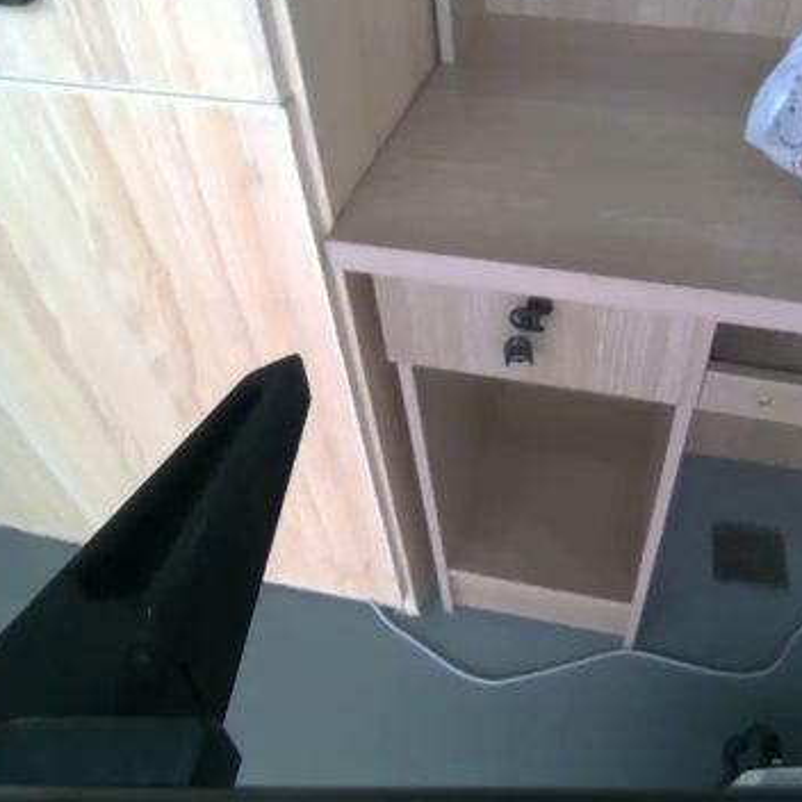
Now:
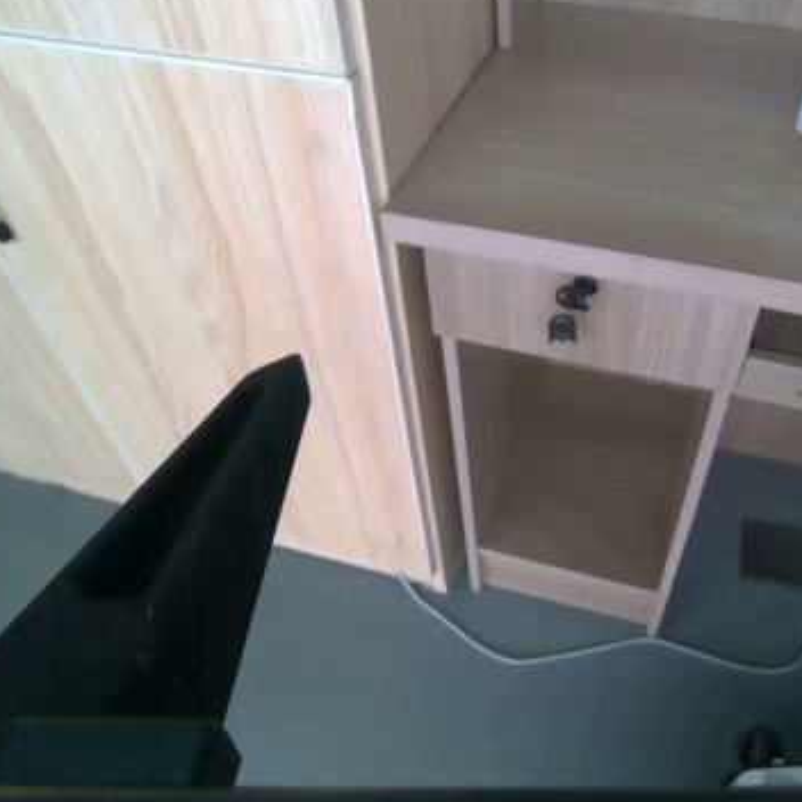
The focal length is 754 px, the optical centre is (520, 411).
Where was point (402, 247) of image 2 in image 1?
[350, 275]
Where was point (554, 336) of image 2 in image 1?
[511, 357]
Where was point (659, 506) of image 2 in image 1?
[629, 517]
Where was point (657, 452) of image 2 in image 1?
[624, 461]
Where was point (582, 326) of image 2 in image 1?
[538, 348]
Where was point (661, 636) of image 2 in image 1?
[639, 647]
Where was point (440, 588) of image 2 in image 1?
[412, 612]
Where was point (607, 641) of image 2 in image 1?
[584, 655]
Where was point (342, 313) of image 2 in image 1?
[292, 343]
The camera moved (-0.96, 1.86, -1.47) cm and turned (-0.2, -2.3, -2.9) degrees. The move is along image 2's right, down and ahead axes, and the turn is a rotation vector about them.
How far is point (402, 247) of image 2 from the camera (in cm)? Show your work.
Same point in image 1: (350, 275)
Lens distortion: small
Corrected for the turn = (350, 275) rotated by (0.2, 2.3, 2.9) degrees = (389, 266)
Shift in y = 266 − 247 = 19 px
Pixels from centre = 266 − 411 = -145 px
Depth = (focal length × move down − pixels from centre × move ahead) ÷ shift = (754 × 1.86 − (-145) × (-1.47)) ÷ 19 = (1402.44 − 213.15) ÷ 19 = 1189.29 ÷ 19 = 62.6 cm
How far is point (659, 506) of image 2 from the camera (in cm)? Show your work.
Same point in image 1: (629, 517)
Lens distortion: small
Corrected for the turn = (629, 517) rotated by (0.2, 2.3, 2.9) degrees = (655, 521)
Shift in y = 521 − 506 = 15 px
Pixels from centre = 521 − 411 = 110 px
Depth = (focal length × move down − pixels from centre × move ahead) ÷ shift = (754 × 1.86 − 110 × (-1.47)) ÷ 15 = (1402.44 − (-161.7)) ÷ 15 = 1564.14 ÷ 15 = 104.3 cm
